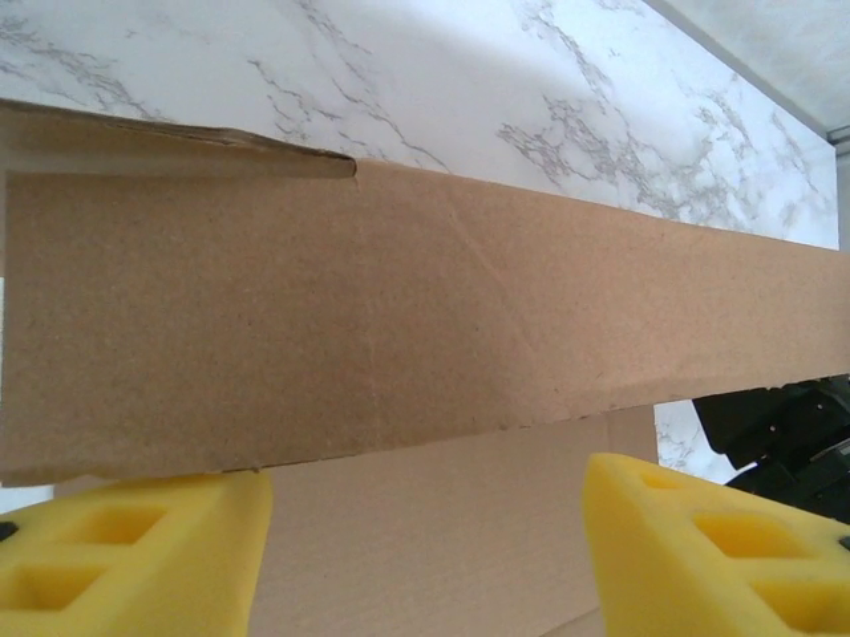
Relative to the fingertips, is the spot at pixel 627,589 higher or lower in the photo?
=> lower
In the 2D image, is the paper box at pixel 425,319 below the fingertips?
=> no
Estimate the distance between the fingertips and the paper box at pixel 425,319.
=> about 0.029 meters
